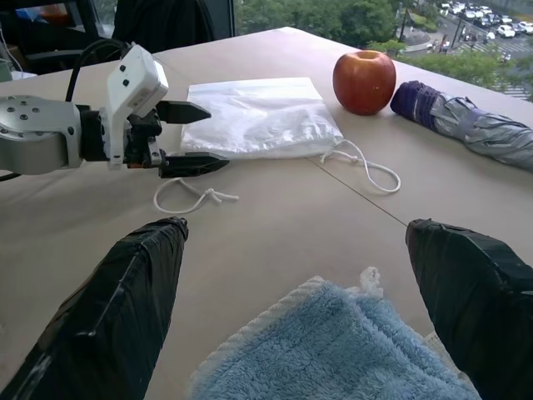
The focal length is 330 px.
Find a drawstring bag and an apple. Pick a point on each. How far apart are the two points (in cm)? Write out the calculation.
Drawstring bag: at (263, 118), depth ≈ 45.5 cm
Apple: at (363, 74), depth ≈ 43.3 cm
Difference in the image plane ≈ 14.3 cm
Depth difference = 45.5 − 43.3 = 2.2 cm
Total distance = √(difference in the image plane² + depth difference²) = √(14.3² + 2.2²) = 14.5 cm
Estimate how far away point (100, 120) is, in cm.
28.2
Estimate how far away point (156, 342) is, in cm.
7.4
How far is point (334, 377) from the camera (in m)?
0.172
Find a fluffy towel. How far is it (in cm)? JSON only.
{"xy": [330, 342], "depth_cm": 18.3}
